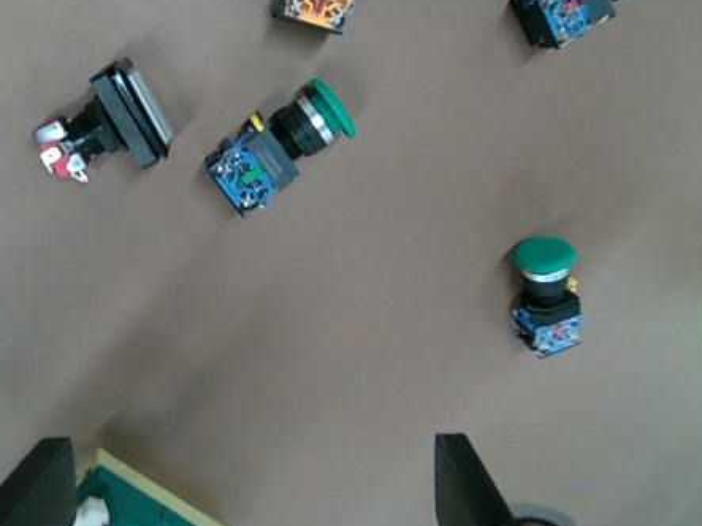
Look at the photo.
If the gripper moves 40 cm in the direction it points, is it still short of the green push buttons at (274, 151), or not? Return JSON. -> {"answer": false}
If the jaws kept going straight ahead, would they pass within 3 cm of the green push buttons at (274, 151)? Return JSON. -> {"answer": false}
